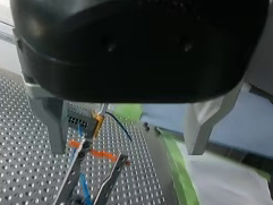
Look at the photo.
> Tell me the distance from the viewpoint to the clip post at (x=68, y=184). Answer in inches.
8 inches.
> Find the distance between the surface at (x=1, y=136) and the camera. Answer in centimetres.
50 centimetres.
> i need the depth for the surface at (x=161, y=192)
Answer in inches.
22 inches.
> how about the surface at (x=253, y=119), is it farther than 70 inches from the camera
No.
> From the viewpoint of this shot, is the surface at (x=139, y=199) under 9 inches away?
No.
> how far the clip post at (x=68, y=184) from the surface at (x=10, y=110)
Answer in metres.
0.44 metres.
